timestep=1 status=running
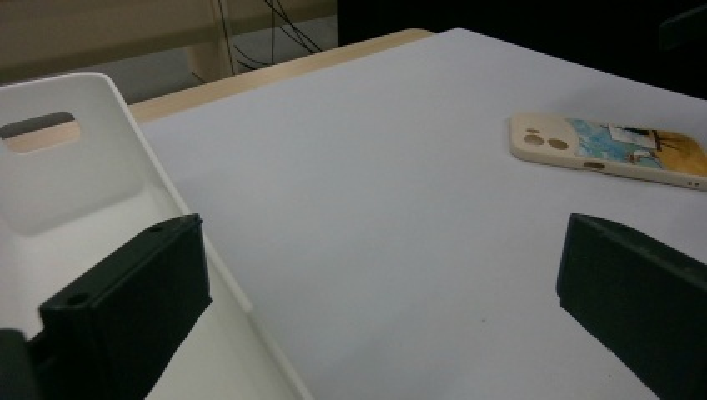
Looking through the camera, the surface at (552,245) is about 10.1 inches away.
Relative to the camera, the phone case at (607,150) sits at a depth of 12.7 inches.
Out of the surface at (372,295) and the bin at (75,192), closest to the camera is the surface at (372,295).
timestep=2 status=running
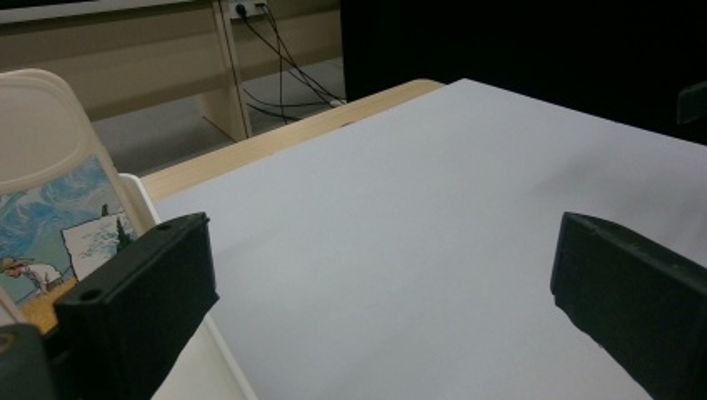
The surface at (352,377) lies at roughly 8.8 inches from the camera.
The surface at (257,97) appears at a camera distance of 89.8 inches.
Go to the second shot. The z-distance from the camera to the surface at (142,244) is 2.9 inches.
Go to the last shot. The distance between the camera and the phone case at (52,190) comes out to 8.4 inches.
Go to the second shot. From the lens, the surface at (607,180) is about 15.3 inches away.
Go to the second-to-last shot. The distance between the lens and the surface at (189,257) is 3.2 inches.
